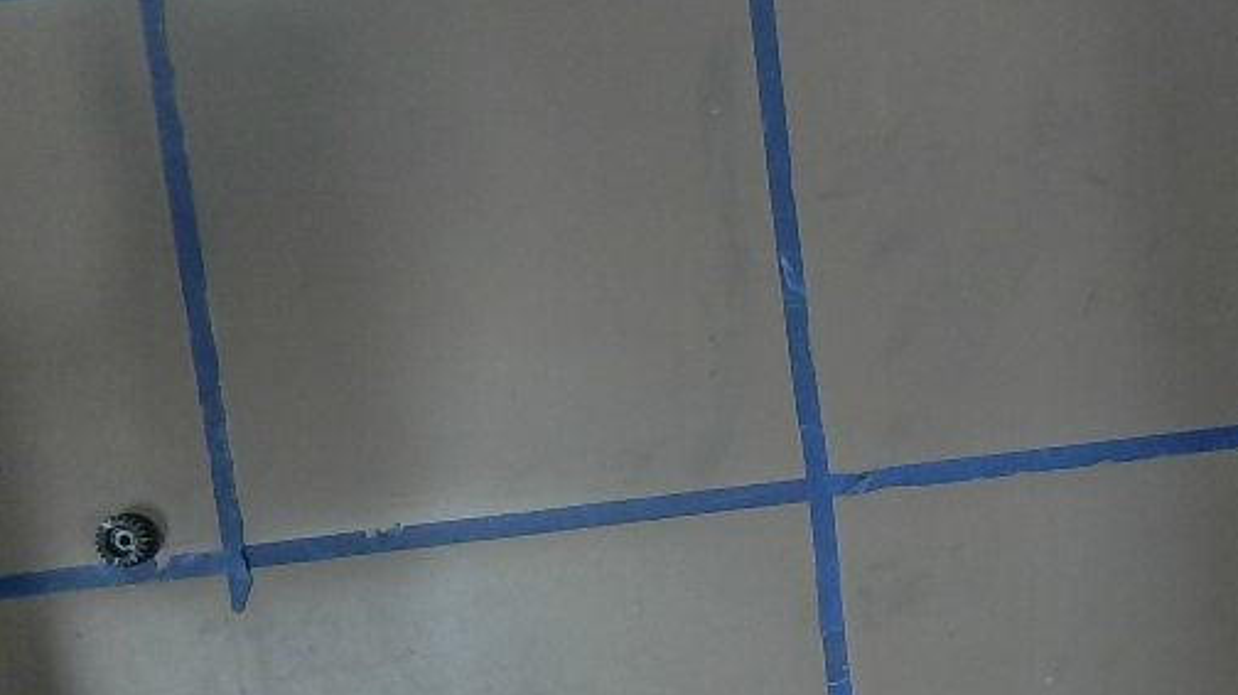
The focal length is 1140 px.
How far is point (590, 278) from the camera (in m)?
0.473
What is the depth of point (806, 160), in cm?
47.2
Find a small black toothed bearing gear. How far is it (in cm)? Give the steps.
Location: (126, 539)
Edges: (97, 540), (160, 540)
Size in the image = 160 - 97 = 63 px
Physical size ≈ 2.6 cm
Depth = focal length × physical size / size in the image = 1140 × 2.6 / 63 = 47.0 cm
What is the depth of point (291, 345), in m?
0.471
